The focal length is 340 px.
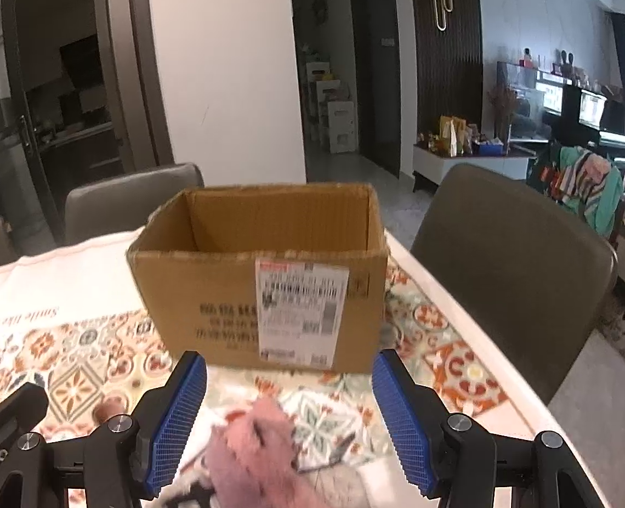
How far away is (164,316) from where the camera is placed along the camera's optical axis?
0.306 meters

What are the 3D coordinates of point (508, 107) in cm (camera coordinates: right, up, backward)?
(158.8, 118.0, -220.2)

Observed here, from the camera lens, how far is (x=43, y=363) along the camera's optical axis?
33.4cm

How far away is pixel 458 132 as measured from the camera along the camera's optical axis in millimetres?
2133

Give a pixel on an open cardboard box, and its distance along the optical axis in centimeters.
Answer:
[260,274], 26.4 centimeters

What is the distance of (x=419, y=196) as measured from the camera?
255.1cm

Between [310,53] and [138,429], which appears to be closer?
[138,429]

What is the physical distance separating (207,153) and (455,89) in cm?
202.3

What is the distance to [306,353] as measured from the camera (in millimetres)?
315

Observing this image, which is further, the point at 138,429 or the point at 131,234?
the point at 131,234

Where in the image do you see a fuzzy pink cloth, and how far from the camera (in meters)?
[267,483], 0.204 meters

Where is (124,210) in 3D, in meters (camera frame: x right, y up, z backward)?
(-0.417, 0.100, -0.670)

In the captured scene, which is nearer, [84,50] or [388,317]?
[388,317]

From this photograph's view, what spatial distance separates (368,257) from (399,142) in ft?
9.150

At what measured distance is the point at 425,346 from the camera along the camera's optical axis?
35.8 cm

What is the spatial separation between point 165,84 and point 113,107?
0.413m

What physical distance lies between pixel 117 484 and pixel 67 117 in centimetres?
407.4

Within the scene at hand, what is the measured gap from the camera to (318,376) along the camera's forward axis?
0.333m

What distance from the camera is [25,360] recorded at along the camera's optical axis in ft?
1.099
